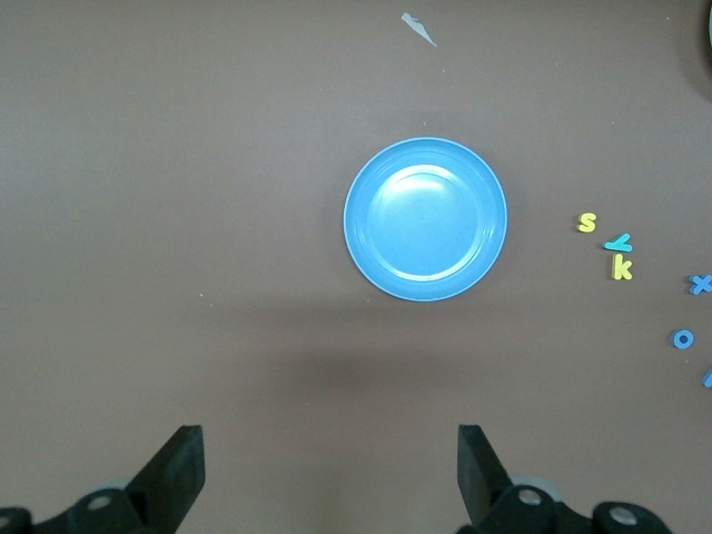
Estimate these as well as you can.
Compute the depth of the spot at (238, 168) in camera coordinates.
approx. 53.8 centimeters
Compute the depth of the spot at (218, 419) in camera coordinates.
approx. 58.4 centimeters
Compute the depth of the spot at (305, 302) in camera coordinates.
approx. 56.0 centimeters
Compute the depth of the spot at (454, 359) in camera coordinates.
approx. 56.7 centimeters
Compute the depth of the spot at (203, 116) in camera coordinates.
approx. 53.0 centimeters
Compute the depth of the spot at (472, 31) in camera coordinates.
approx. 51.3 centimeters
